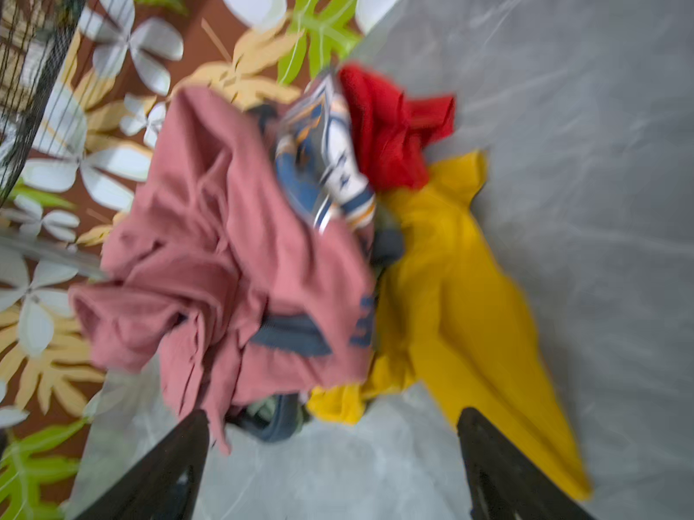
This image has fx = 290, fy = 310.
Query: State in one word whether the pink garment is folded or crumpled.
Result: Crumpled
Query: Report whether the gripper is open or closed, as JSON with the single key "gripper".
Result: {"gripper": "open"}
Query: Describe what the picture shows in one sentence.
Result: A pile of crumpled clothes in pink, yellow, red and patterned blue lies on a grey surface beside a floral-patterned fabric, with two dark gripper fingers at the bottom edge.
Query: How far from the camera would you say the spot at x=269, y=411 is? No need to be exact.
Result: Around 0.24 meters.
